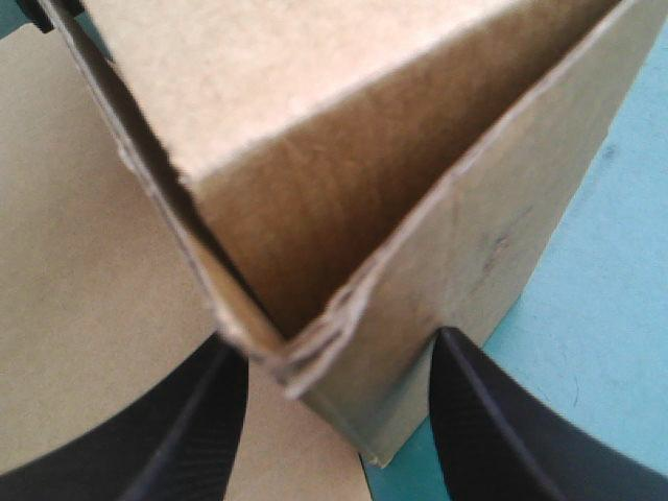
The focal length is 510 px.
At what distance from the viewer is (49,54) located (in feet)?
1.196

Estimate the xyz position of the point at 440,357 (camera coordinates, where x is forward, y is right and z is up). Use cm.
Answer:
(10.9, 2.3, -2.8)

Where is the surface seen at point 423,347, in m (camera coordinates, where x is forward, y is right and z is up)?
(0.125, 0.022, -0.029)

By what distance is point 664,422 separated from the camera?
0.688 feet

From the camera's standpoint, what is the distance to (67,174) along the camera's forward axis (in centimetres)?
31.8

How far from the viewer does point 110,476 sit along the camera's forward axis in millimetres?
63

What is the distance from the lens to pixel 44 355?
0.894 ft

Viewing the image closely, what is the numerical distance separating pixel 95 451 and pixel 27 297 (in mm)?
258

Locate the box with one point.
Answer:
(344,209)

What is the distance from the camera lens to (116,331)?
0.887 ft

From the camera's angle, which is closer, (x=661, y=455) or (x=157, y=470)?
(x=157, y=470)

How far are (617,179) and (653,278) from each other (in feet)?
0.169

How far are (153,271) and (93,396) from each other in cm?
6.7

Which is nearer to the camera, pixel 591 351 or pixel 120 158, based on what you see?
pixel 591 351

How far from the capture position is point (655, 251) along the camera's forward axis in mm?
238

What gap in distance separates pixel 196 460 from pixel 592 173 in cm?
24.0

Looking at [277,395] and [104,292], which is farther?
[104,292]

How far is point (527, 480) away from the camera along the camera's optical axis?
0.066 m
